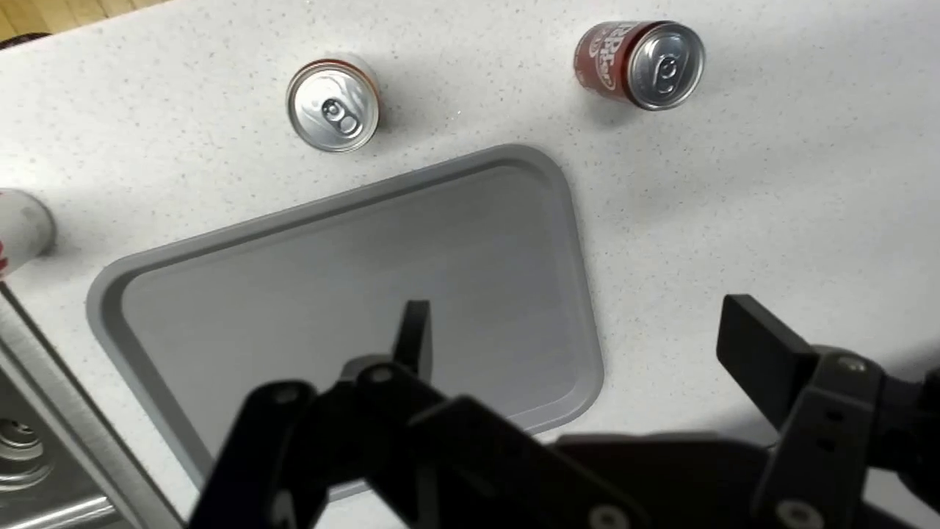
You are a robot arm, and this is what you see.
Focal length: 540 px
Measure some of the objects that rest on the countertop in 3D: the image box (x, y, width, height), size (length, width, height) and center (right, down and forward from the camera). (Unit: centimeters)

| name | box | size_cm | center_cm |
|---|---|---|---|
| red soda can | [574, 21, 131, 89] | [5.7, 5.2, 10.4] | [11.5, -14.8, 39.2] |

